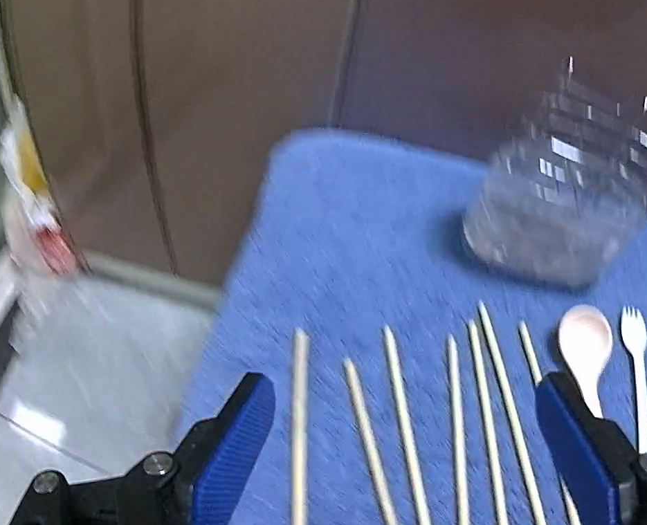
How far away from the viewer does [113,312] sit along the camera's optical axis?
788 mm

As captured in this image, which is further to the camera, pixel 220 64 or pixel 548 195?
pixel 220 64

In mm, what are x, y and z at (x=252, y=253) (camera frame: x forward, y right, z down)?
(332, -56, -7)

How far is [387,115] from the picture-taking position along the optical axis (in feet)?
1.404

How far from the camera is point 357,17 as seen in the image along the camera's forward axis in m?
0.354

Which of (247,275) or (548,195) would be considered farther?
(247,275)

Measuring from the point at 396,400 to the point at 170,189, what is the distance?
46.5 centimetres

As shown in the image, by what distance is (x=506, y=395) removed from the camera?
26.4cm

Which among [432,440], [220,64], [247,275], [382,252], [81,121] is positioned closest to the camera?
[432,440]

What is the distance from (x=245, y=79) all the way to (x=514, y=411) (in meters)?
0.411

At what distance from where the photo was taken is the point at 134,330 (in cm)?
77.0

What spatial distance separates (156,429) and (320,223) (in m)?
0.523

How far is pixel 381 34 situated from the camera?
0.362 metres

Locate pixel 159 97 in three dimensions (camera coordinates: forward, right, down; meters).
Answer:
(0.473, -0.211, -0.199)

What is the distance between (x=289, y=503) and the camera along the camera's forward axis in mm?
217

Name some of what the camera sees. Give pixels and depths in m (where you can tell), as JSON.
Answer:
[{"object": "clear utensil holder", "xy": [564, 212]}, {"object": "pink spoon", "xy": [585, 351], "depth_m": 0.279}, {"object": "blue towel", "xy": [358, 240], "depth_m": 0.350}, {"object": "white fork", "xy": [636, 371], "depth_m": 0.276}]

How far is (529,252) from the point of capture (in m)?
0.310

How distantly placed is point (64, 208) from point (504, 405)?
772 millimetres
